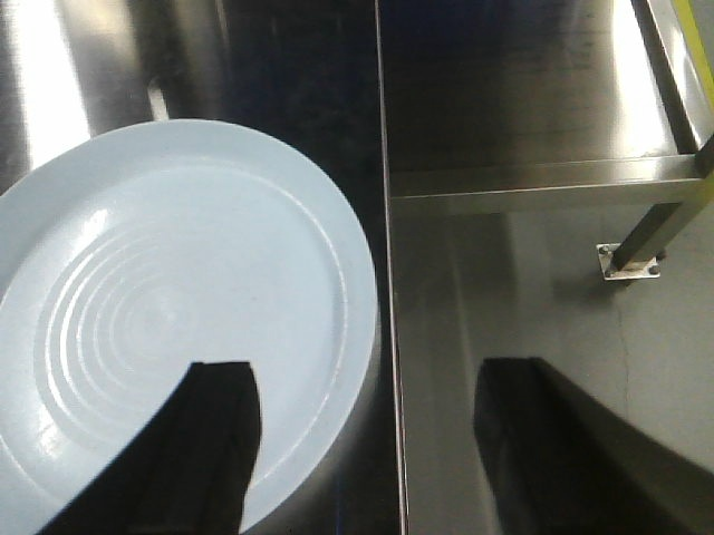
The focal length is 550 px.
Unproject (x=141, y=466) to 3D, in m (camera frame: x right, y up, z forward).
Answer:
(-0.032, -0.032, 0.083)

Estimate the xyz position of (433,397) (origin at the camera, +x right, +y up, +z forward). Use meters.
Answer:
(0.127, -0.259, 0.972)

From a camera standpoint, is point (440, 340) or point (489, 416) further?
point (440, 340)

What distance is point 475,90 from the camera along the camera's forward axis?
0.80 m

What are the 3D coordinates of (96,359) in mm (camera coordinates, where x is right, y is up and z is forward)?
(-109, -46, 233)

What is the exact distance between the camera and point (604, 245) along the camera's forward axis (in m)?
0.99

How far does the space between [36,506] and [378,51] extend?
0.852 feet

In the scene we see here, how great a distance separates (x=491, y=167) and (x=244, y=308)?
1.814 ft

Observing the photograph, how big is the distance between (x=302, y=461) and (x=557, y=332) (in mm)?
884

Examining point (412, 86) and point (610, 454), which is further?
point (412, 86)

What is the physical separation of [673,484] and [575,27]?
888mm

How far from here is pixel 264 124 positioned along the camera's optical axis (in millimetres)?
286

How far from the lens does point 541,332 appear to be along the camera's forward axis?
3.286ft

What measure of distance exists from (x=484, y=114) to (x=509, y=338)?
42.4 centimetres

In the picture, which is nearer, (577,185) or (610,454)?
(610,454)

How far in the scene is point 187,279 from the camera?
9.70 inches

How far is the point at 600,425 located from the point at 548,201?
674 millimetres

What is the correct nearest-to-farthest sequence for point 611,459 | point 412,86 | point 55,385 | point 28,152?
point 611,459 < point 55,385 < point 28,152 < point 412,86

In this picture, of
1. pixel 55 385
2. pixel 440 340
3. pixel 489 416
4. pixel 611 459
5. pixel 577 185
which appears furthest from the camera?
pixel 440 340

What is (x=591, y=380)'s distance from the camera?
3.128 ft

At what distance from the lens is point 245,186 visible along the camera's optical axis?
261 millimetres

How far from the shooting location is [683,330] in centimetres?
97.6

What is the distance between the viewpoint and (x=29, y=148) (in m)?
0.29
